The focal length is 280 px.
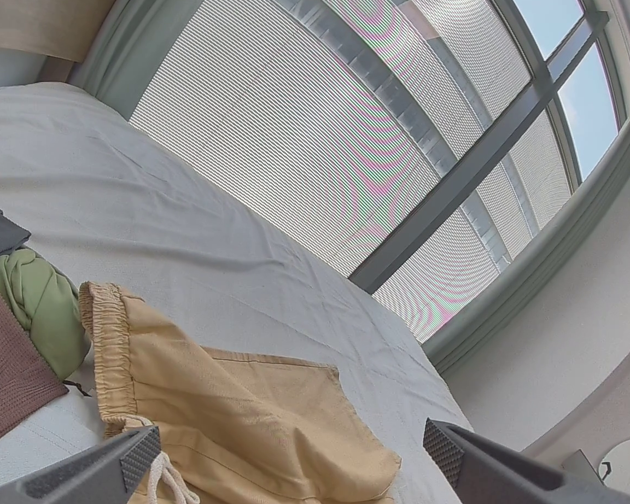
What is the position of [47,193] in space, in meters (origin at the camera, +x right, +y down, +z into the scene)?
(-0.385, -0.098, 0.309)

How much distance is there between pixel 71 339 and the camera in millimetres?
179

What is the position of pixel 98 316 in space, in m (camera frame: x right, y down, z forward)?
(-0.172, 0.048, 0.183)

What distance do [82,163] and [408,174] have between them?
135.7 cm

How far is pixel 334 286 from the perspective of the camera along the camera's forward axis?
108.6 centimetres

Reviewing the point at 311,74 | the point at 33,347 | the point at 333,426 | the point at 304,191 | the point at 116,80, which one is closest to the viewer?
the point at 33,347

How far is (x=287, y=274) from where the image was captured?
798 millimetres

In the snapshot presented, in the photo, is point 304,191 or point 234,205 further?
point 304,191

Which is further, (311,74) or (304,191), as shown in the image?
(304,191)

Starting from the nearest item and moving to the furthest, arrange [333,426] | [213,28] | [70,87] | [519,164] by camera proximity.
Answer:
[333,426] < [70,87] < [213,28] < [519,164]

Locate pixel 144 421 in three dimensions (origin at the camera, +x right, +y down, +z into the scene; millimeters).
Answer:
(-123, 122, 161)

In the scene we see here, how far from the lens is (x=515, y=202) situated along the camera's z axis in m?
1.561

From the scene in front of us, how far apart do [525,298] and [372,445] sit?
1.939m

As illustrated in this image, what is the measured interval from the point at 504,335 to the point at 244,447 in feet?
7.210

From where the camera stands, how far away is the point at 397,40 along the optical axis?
1.095 meters

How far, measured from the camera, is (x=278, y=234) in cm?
109.1

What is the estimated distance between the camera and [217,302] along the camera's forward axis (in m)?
0.441

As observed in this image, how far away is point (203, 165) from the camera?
1103 mm

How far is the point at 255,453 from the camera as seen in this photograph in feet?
0.666

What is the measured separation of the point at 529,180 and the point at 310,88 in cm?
140.7

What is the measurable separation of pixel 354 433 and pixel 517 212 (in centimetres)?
177.4

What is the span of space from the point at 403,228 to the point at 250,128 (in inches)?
36.23
